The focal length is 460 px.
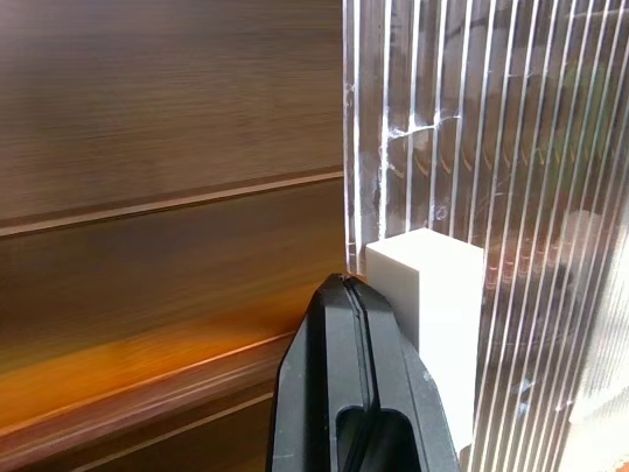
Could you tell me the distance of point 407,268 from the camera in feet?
0.286

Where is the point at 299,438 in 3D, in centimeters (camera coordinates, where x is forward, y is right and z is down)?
(6.5, -0.2, 2.9)

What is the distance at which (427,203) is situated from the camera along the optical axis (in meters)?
0.113

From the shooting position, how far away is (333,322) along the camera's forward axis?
0.278ft

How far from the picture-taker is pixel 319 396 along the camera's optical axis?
0.233 ft

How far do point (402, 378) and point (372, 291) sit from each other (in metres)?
0.028

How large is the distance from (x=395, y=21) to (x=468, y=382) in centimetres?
7.9

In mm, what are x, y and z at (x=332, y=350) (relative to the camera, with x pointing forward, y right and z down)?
(77, 3, 19)

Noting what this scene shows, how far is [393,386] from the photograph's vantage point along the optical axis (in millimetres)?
70

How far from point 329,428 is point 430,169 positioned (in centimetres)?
6.8

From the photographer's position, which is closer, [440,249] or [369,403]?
[369,403]

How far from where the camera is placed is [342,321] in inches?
3.36

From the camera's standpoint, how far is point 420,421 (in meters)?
0.067

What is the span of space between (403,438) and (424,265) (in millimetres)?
32

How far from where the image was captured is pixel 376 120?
10.1cm

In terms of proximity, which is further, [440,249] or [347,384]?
[440,249]

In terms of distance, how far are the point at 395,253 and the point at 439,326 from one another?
0.69 inches

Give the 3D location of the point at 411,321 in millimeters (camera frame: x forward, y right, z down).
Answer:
(86, 18, 16)

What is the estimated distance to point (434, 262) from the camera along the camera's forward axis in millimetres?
89

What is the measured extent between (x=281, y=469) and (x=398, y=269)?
0.044 m
